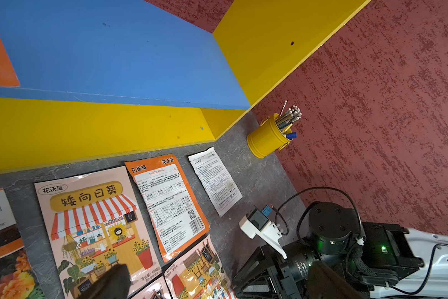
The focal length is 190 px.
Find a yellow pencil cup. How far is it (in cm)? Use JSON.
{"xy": [267, 139], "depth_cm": 58.3}
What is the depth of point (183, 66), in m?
0.31
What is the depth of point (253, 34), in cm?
39.4
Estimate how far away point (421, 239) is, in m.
0.29
